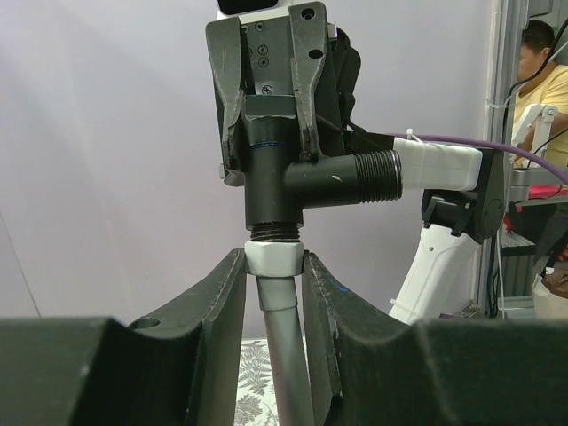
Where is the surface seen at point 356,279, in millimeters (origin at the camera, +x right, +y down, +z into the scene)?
(176, 140, 774)

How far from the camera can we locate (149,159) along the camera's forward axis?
706 mm

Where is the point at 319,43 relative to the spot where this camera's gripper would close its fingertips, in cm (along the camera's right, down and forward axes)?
(2.5, -11.3, 4.2)

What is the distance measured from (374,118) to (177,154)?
1.306 ft

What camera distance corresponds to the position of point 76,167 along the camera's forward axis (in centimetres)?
72.1

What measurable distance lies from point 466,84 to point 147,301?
32.13 inches

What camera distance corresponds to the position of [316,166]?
13.7 cm

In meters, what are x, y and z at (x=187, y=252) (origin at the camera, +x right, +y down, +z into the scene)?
(-0.198, 0.080, 0.770)

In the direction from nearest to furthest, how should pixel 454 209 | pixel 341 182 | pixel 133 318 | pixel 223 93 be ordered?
pixel 341 182, pixel 223 93, pixel 454 209, pixel 133 318

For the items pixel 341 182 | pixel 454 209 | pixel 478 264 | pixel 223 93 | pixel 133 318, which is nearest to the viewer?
pixel 341 182

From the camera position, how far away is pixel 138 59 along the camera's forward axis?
2.118ft

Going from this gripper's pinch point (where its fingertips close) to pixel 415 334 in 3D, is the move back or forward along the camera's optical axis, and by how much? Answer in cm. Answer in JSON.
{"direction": "back", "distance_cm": 11.5}

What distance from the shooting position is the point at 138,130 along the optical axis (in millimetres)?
688

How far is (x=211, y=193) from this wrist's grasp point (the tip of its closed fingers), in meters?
0.593

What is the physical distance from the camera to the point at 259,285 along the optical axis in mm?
135

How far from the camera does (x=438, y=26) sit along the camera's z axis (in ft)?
2.028

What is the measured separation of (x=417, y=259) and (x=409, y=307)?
0.068 m

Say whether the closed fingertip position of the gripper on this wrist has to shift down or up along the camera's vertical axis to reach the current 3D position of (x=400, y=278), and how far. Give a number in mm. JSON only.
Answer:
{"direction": "down", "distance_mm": 119}

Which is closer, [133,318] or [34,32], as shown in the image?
[34,32]

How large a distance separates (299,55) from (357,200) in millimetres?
97

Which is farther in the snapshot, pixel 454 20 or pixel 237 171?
pixel 454 20

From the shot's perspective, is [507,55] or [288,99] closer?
[288,99]

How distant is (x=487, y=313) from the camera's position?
73.6 centimetres

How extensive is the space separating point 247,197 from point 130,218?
0.684 meters

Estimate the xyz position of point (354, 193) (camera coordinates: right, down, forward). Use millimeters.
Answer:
(30, -9, 135)

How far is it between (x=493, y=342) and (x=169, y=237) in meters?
0.772

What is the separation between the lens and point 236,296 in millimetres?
93
